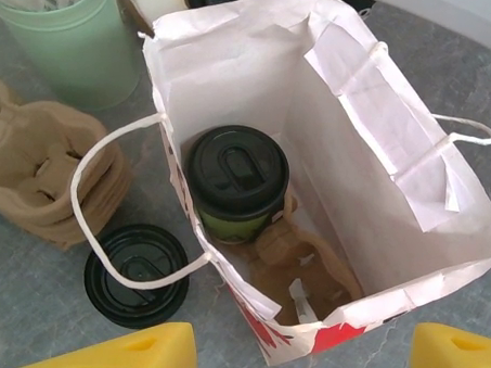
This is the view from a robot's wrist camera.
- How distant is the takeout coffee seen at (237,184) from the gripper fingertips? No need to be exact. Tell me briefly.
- 26 centimeters, roughly.
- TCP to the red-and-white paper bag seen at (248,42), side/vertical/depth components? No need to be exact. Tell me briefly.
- 4 centimeters left, 3 centimeters up and 24 centimeters forward, gripper frame.
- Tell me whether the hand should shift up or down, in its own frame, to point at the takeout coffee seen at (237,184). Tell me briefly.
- Shift down.
